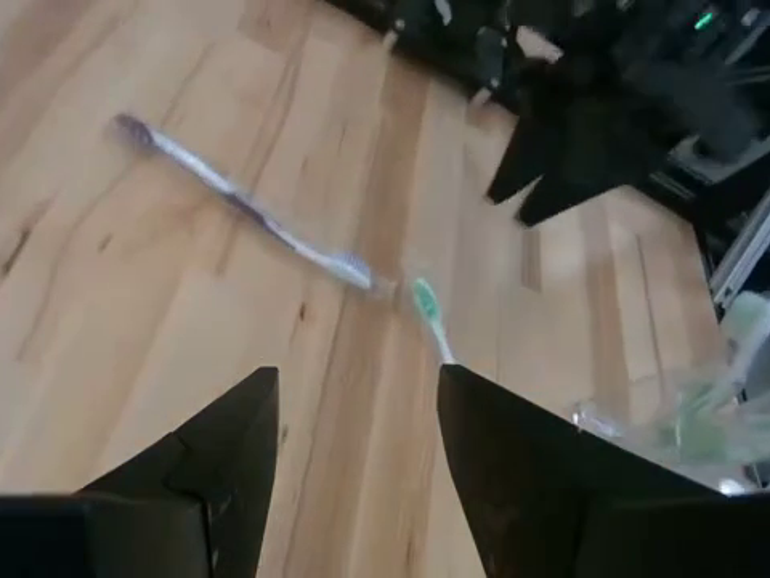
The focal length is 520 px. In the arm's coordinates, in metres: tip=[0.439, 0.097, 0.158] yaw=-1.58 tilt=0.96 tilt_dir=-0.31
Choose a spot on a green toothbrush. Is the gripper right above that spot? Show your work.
Green toothbrush: pixel (427, 302)
Where the gripper would land: (200, 508)
Error right in the picture ≈ 0.142 m
Error up in the picture ≈ 0.142 m
Picture right, in the arm's axes = (cos(yaw), sin(yaw)) = (cos(-1.58), sin(-1.58)) = (-0.009, -1.000)
Picture up, in the arm's axes = (-sin(yaw), cos(yaw)) = (1.000, -0.009)
Move = error right × picture right + error up × picture up = 0.142 × (-0.009, -1.000) + 0.142 × (1.000, -0.009) = (0.141, -0.143) m
Target = tip + move = (0.439, 0.097) + (0.141, -0.143) = (0.580, -0.046) m
Length of the move = √(0.141² + (-0.143)²) = 0.201 m
Lined up (within 0.02 m)? 0.201 ≥ 0.02, so no
